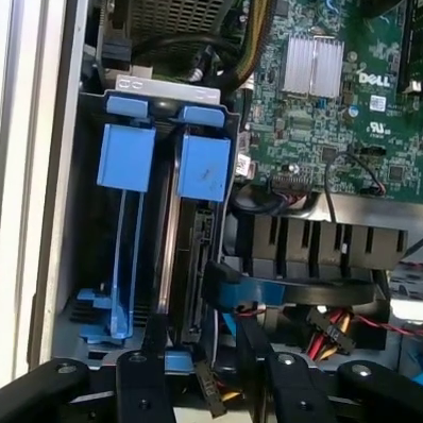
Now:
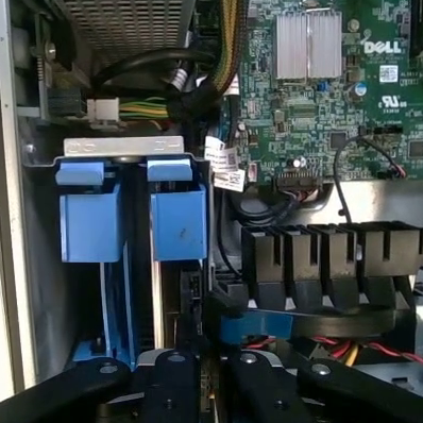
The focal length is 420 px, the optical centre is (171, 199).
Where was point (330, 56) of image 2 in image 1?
[330, 79]
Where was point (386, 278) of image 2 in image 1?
[366, 270]
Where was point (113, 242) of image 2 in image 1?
[145, 174]
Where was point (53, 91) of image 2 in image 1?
[108, 39]
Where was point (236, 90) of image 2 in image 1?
[251, 86]
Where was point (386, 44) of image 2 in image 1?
[377, 77]
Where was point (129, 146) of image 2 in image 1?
[172, 90]
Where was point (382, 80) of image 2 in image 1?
[371, 107]
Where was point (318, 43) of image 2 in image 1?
[321, 65]
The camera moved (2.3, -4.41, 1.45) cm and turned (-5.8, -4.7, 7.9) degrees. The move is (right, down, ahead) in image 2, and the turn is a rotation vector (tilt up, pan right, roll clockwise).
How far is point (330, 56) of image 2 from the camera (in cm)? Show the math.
Match in image 1: (330, 79)
Lens distortion: small
With the camera's turn undone = (330, 79) rotated by (5.8, 4.7, -7.9) degrees = (355, 1)
Disparity in y = 1 - 56 = -55 px
Pixels from centre = 1 - 199 = -198 px
Depth = (focal length * move down - pixels from centre * move ahead) / disparity = (420 * (-4.41) - (-198) * 1.45) / (-55) = (-1852.2 - (-287.1)) / (-55) = -1565.1 / (-55) = 28.5 cm
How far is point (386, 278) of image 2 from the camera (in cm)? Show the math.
Match in image 1: (366, 270)
Lens distortion: small
With the camera's turn undone = (366, 270) rotated by (5.8, 4.7, -7.9) degrees = (413, 198)
Disparity in y = 198 - 278 = -80 px
Pixels from centre = 198 - 199 = -1 px
Depth = (focal length * move down - pixels from centre * move ahead) / disparity = (420 * (-4.41) - (-1) * 1.45) / (-80) = (-1852.2 - (-1.45)) / (-80) = -1850.75 / (-80) = 23.1 cm
